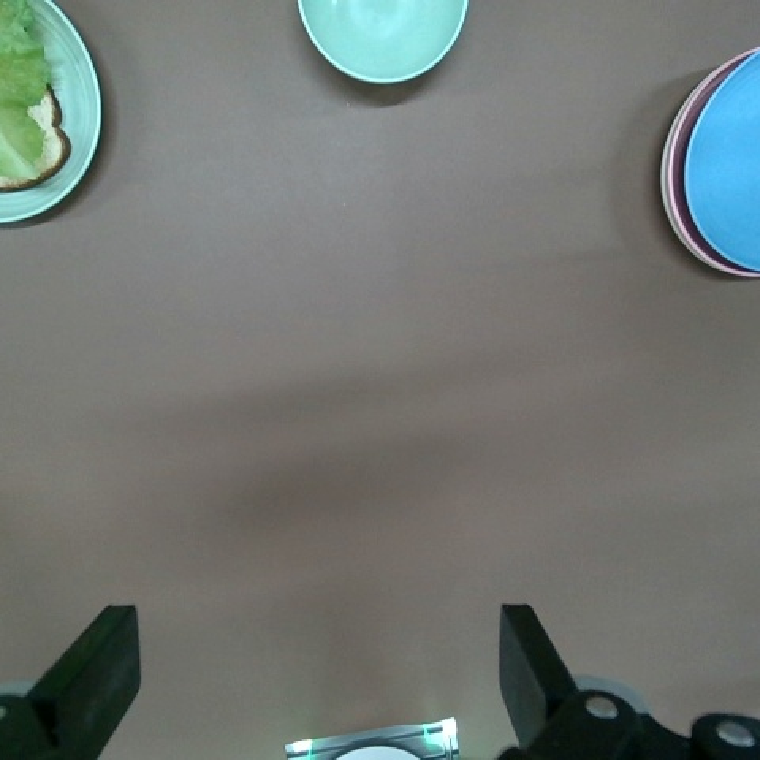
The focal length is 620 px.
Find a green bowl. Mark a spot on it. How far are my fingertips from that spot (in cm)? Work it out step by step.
Where the fingertips would meet: at (321, 618), depth: about 16.4 cm
Green bowl: at (380, 40), depth: about 51.5 cm
Ahead = object depth - fingertip depth = 51.5 - 16.4 = 35.1 cm
Right of the fingertips: about 2.8 cm
Down from the fingertips: about -35.5 cm
Distance = sqrt(ahead^2 + right^2 + down^2) = sqrt(35.1^2 + 2.8^2 + (-35.5)^2) = 50.0 cm
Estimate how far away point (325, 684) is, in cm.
66.8
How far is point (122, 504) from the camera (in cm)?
60.7
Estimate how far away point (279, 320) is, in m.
0.576
